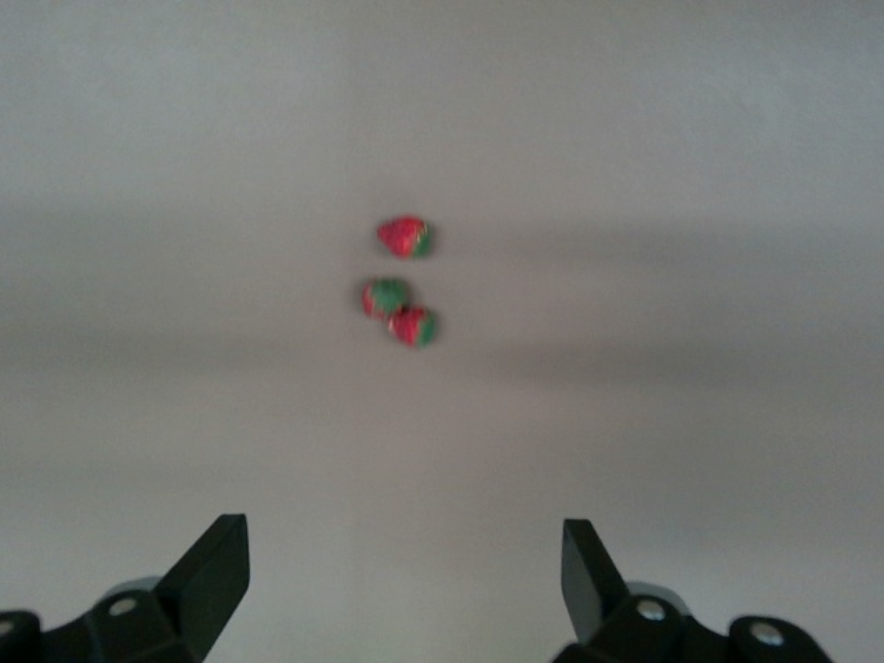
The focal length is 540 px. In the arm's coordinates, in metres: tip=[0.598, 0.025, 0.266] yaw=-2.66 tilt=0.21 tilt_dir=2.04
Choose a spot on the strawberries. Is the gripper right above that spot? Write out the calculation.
Strawberries: at (386, 296)
Spot straight below the gripper: (428, 299)
Gap right in the image: about -0.032 m
Gap up in the image: about 0.008 m
Image right, in the arm's axes = (cos(yaw), sin(yaw)) = (cos(-2.66), sin(-2.66)) = (-0.886, -0.463)
Image up, in the arm's axes = (-sin(yaw), cos(yaw)) = (0.463, -0.886)
Move = gap right * image right + gap up * image up = -0.032 * (-0.886, -0.463) + 0.008 * (0.463, -0.886) = (0.032, 0.008) m
Goal = tip + move = (0.598, 0.025) + (0.032, 0.008) = (0.630, 0.033) m
Length of the move = sqrt(0.032^2 + 0.008^2) = 0.033 m
Lined up (within 0.02 m)? 0.033 >= 0.02, so no
